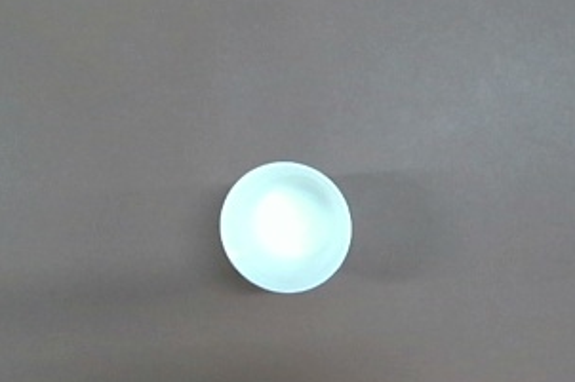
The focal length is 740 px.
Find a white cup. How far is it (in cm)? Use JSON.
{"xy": [284, 219], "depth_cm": 45.0}
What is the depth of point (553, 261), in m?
0.513
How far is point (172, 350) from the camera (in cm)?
51.6
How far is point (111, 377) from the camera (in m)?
0.518
